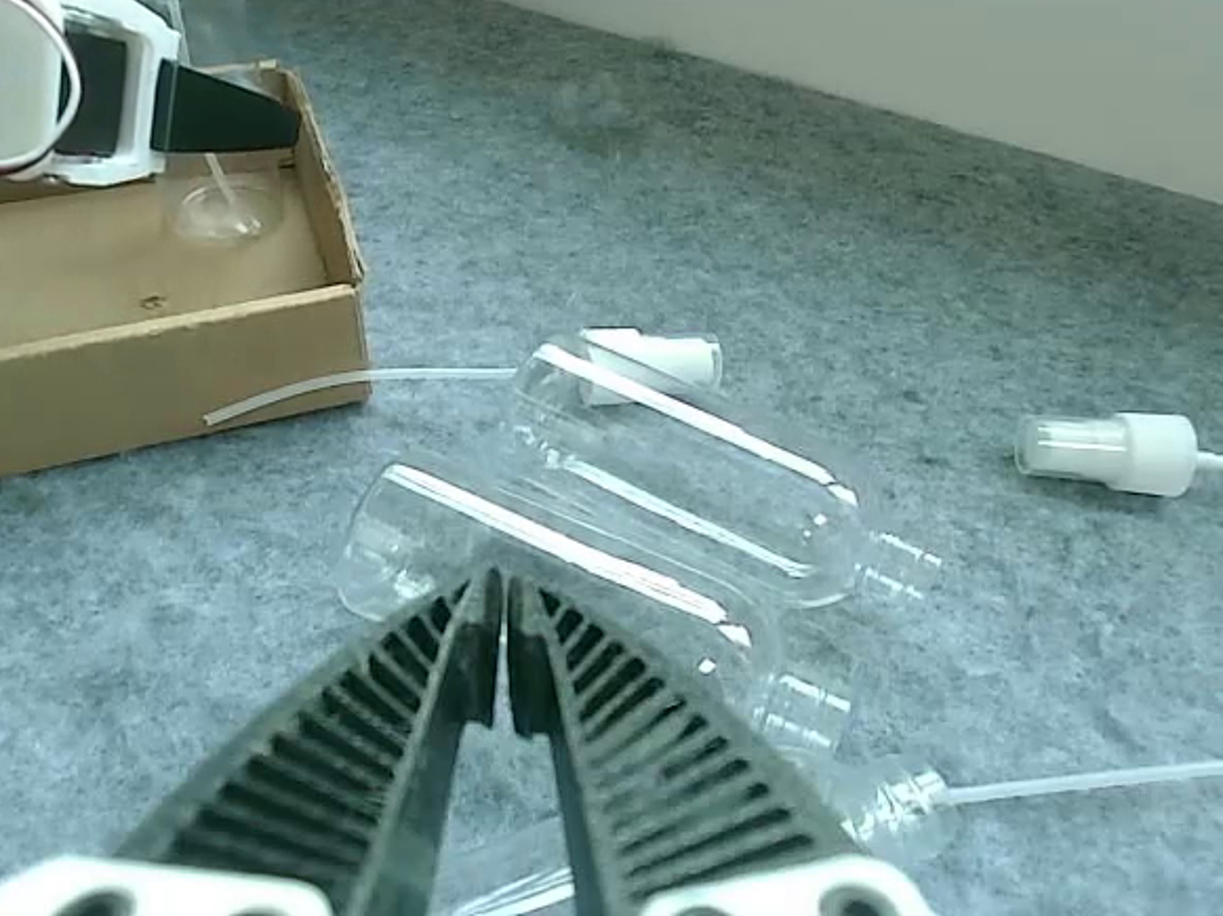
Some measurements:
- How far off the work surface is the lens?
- The camera is at 7.7 inches.
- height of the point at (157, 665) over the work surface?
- Its height is 0.0 inches.
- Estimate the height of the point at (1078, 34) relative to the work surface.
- It's 1.9 inches up.
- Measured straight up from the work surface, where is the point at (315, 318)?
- It's 1.4 inches up.
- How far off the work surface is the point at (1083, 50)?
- It's 1.7 inches up.
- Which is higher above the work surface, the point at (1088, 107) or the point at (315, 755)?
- It's the point at (315, 755).
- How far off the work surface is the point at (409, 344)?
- Its height is 0.0 inches.
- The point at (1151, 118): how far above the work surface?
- It's 1.0 inches up.
